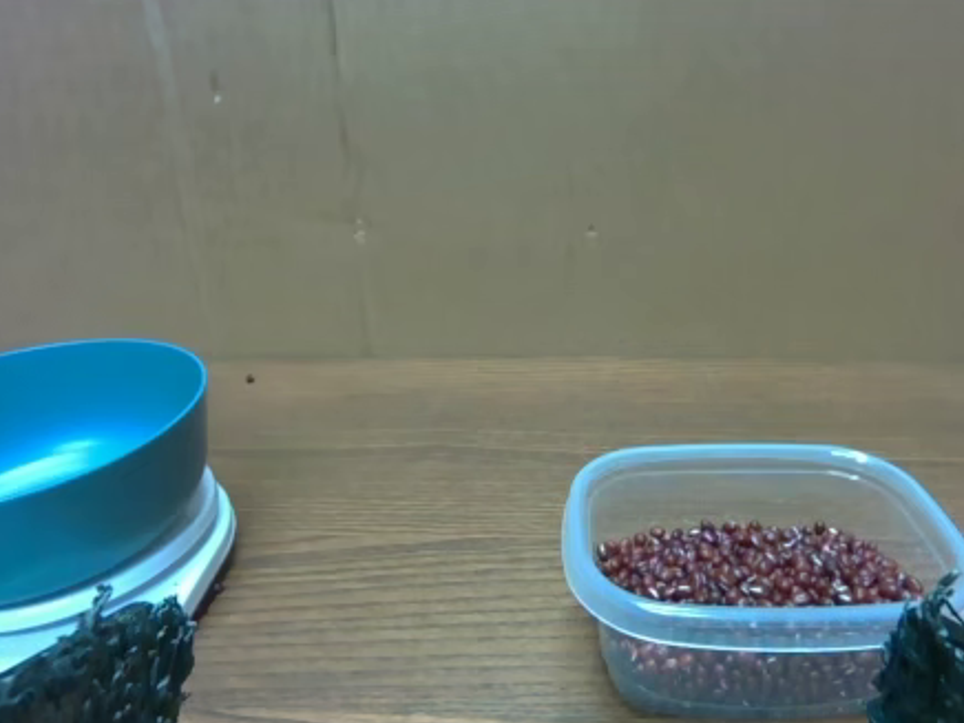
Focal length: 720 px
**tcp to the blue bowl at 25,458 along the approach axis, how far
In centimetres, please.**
Close to 26.7 cm.

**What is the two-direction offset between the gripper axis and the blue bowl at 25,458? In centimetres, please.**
In the gripper frame, pointing the fingers straight at the blue bowl at 25,458 calls for a shift of 28.8 cm to the left and 13.3 cm down.

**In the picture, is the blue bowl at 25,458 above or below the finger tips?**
The blue bowl at 25,458 appears above the finger tips in the picture.

